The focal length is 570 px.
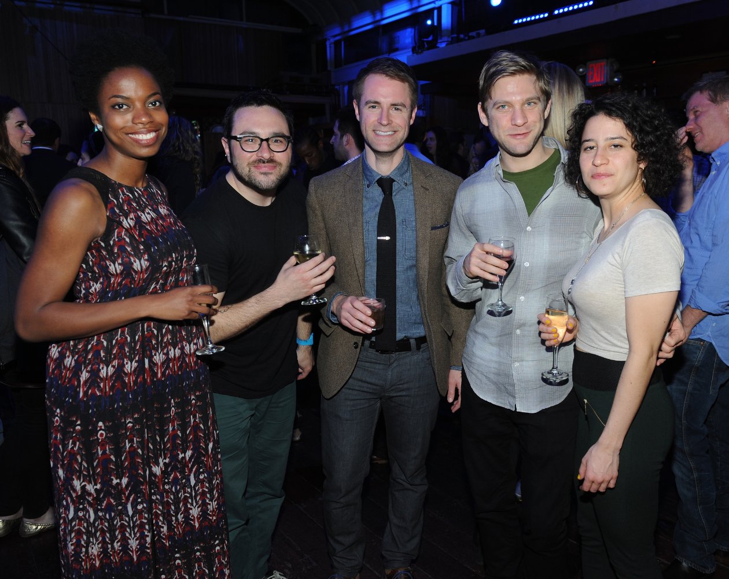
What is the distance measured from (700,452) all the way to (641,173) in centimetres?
145

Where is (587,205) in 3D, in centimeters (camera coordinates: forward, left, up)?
(208, -82, 31)

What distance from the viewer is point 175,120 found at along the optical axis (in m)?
4.07

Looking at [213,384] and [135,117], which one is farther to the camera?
[213,384]

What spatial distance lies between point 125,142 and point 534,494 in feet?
6.29

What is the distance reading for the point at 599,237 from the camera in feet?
6.34

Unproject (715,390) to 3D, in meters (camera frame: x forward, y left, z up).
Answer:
(2.55, -1.58, -0.45)

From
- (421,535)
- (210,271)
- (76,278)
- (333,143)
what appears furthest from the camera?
(333,143)

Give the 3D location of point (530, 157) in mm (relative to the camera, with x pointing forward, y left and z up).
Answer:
(2162, -634, 504)

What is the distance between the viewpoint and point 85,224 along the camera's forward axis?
1639 mm

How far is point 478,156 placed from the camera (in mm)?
6398

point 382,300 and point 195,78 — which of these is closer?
point 382,300

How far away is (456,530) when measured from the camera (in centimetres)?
301

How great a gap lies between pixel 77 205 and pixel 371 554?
6.95ft

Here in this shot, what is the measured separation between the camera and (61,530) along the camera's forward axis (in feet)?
5.63

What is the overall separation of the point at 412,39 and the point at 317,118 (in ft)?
12.1

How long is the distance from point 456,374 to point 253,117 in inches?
52.2

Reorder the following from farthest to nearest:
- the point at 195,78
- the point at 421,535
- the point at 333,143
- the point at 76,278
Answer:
1. the point at 195,78
2. the point at 333,143
3. the point at 421,535
4. the point at 76,278

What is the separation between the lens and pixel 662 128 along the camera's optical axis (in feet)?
5.92

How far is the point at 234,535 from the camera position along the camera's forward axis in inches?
89.0

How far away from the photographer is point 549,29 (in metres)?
9.95

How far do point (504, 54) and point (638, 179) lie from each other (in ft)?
2.28
